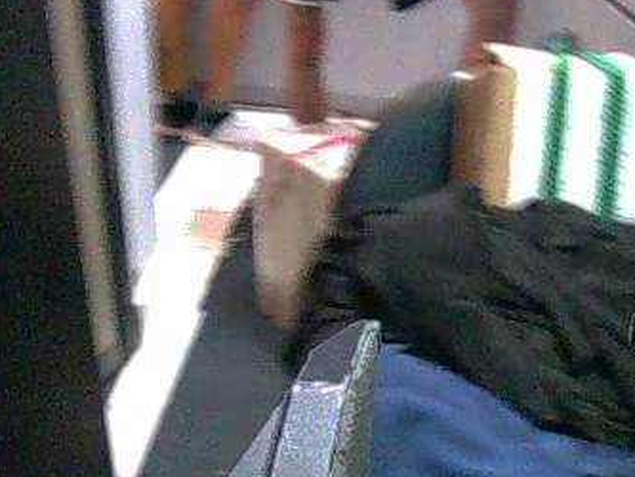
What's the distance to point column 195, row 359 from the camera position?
Somewhere near 48.7 inches.

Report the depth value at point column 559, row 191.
Point column 559, row 191 sits about 19.9 inches away.

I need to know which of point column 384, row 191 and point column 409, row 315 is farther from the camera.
Point column 384, row 191 is the farther one.

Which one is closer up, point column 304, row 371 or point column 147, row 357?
Point column 304, row 371 is the nearer one.

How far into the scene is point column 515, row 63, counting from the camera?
The depth is 19.7 inches.

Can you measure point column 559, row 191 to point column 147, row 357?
My estimate is 34.1 inches.

